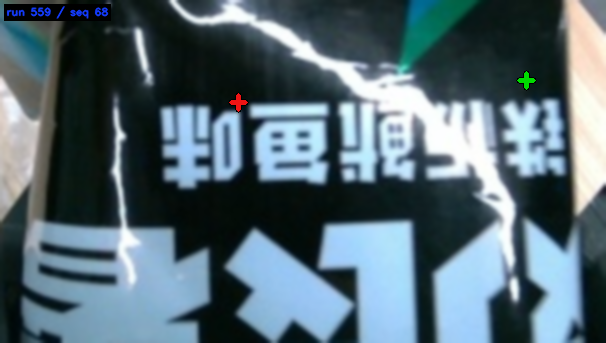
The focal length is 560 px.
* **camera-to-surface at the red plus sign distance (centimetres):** 5.8
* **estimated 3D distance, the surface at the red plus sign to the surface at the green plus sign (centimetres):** 3.1
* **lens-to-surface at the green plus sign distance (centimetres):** 6.3
